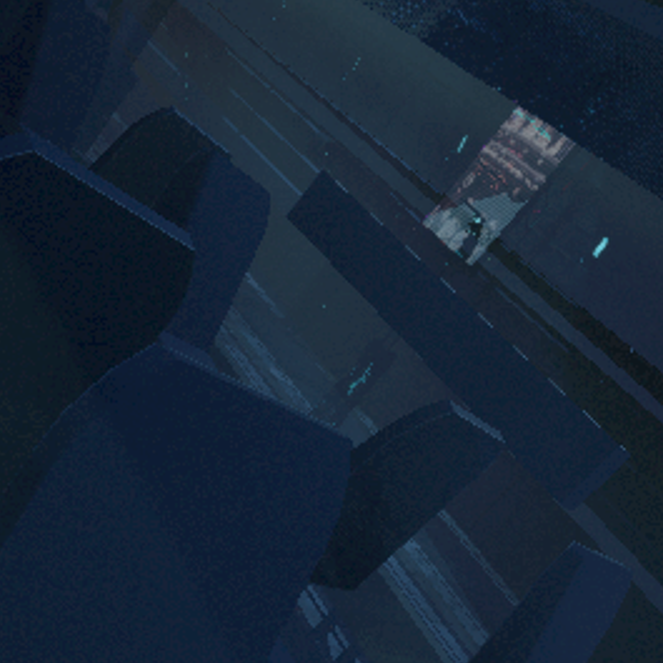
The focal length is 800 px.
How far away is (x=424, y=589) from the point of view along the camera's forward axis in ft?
45.8

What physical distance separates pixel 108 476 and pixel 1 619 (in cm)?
19

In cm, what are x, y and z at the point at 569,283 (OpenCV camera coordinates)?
(604, -102, 2058)

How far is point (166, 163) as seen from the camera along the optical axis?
3577 mm

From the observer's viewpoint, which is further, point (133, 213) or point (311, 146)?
point (311, 146)

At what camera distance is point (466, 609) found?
1468cm

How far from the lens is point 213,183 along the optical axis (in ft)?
10.6

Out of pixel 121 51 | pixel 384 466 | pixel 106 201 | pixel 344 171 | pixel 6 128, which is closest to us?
pixel 106 201

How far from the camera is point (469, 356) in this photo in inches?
112

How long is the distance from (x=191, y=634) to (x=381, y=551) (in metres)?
1.50

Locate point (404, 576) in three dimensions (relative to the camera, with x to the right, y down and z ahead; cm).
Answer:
(133, 448, 1387)

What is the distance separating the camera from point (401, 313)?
10.2 ft

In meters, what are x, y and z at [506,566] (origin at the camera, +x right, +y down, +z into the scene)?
(4.27, 5.73, 18.45)

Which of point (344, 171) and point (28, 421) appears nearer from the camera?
point (28, 421)

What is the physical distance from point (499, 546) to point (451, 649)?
6651 millimetres

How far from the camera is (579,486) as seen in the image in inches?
94.5

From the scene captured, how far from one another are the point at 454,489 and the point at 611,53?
1.36m

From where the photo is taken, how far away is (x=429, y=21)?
2.18m

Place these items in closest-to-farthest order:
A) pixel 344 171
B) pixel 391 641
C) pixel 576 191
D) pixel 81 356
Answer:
pixel 81 356
pixel 391 641
pixel 576 191
pixel 344 171

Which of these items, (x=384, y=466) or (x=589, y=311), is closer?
(x=384, y=466)

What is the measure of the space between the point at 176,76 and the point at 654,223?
22504mm

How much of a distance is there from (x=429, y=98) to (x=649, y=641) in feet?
57.0

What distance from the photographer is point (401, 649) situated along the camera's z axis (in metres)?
2.56
